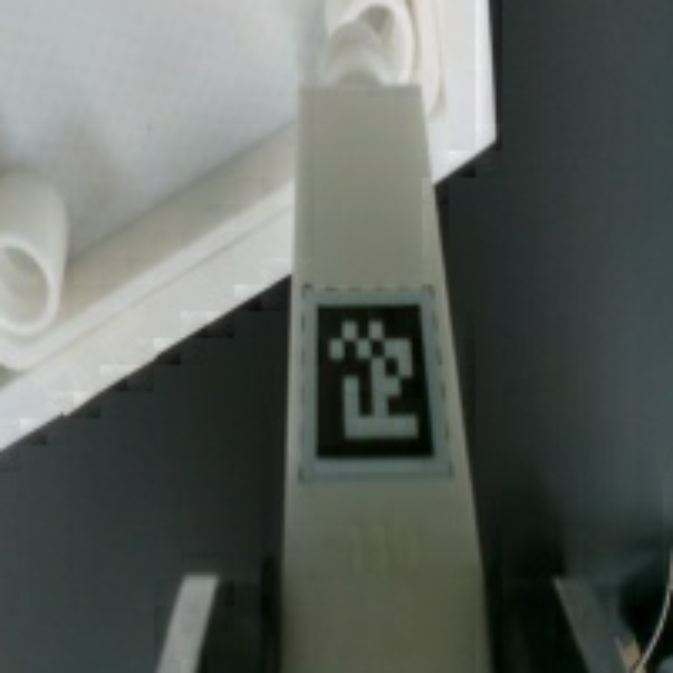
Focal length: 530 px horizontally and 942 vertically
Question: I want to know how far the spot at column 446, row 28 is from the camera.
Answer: 21.3 centimeters

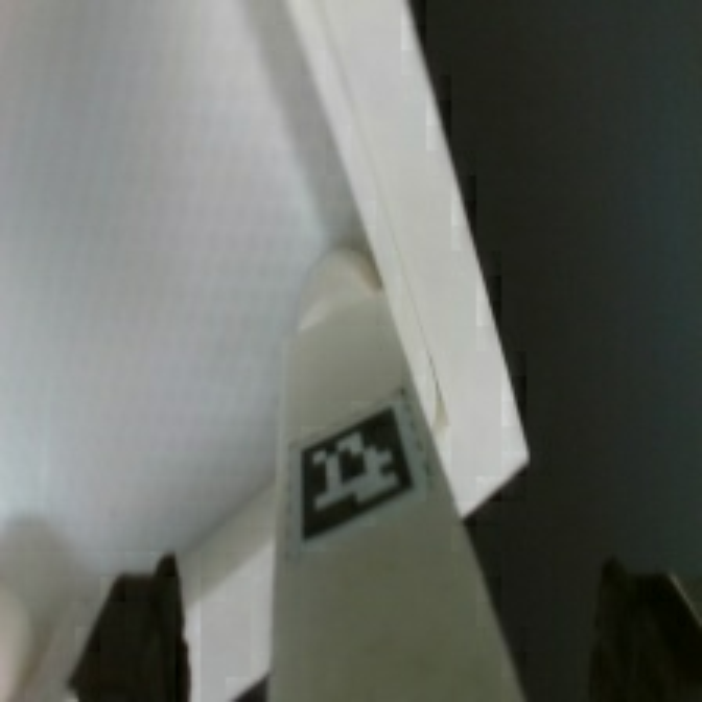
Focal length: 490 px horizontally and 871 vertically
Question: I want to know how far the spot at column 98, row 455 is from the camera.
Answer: 18.7 centimeters

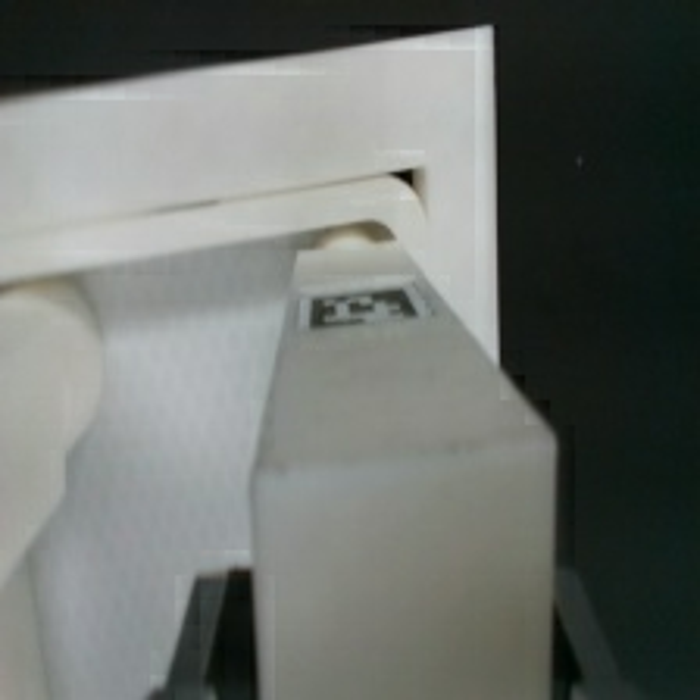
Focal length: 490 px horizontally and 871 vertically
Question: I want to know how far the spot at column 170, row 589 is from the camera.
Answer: 18.7 centimeters

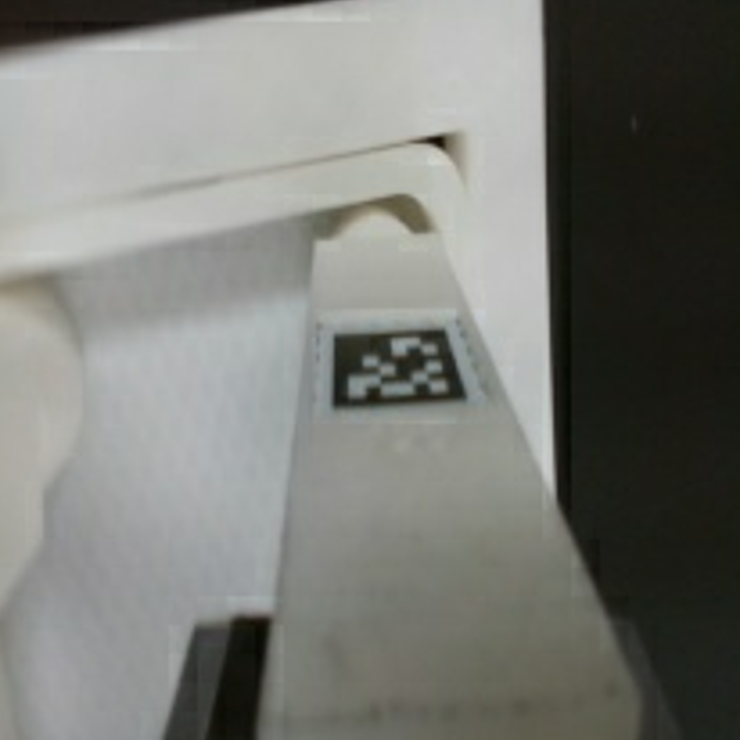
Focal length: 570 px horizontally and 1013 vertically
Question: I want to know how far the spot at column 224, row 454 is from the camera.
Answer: 17.4 centimeters

